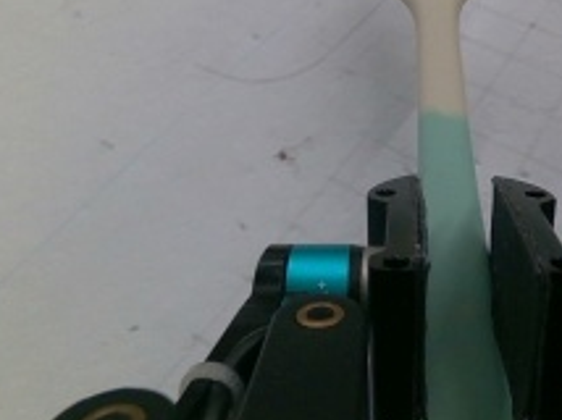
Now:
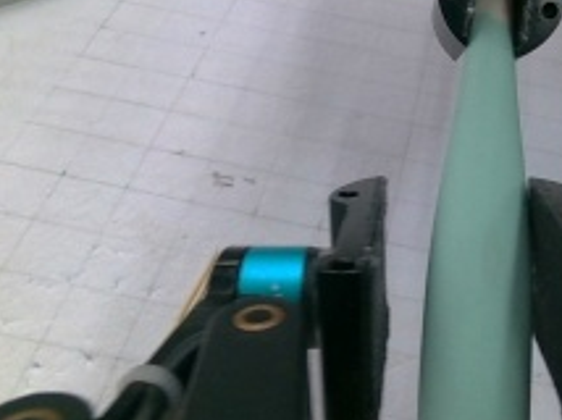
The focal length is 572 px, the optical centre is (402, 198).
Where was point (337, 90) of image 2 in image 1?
out of view
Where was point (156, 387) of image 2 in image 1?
on the gripper
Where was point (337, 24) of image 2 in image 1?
out of view
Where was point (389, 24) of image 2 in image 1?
out of view
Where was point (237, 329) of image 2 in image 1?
on the gripper
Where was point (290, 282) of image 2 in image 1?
on the gripper
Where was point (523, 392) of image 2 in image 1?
on the gripper
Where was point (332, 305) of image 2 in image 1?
on the gripper
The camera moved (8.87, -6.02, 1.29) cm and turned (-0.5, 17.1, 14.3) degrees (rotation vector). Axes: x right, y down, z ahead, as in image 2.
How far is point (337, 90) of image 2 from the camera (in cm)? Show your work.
Match in image 1: out of view, so can't triangulate
Depth ≈ 24.4 cm
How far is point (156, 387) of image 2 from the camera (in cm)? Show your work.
Match in image 1: it moves with the camera, so can't triangulate
Depth ≈ 5.9 cm
